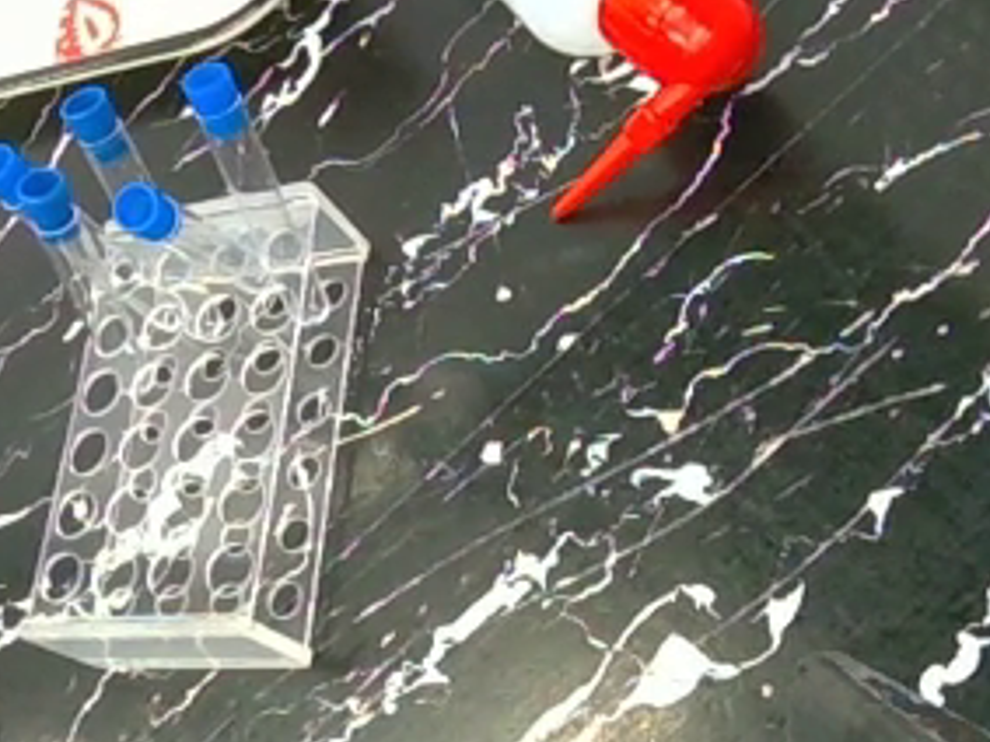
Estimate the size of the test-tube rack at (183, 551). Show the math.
True size ≈ 13.3 cm
Opposite edges: (163, 665), (230, 197)
Apparent size = sqrt((230 - 163)^2 + (665 - 197)^2) = 473 px
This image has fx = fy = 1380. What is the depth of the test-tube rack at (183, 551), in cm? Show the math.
Depth = focal length * true size / apparent size = 1380 * 13.3 / 473 = 38.8 cm
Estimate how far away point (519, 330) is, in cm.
38.0
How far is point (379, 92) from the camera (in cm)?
43.6
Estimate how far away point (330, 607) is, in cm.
37.6
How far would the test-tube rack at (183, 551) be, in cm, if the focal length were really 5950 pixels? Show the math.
Depth = focal length * true size / apparent size = 5950 * 13.3 / 473 = 167.3 cm
